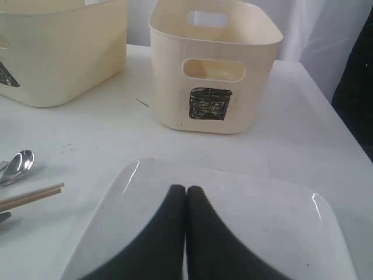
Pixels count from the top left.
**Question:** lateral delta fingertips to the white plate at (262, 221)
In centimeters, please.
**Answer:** right by 8.8 centimeters

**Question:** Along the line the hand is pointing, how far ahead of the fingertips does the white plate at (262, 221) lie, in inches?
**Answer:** 6.4 inches

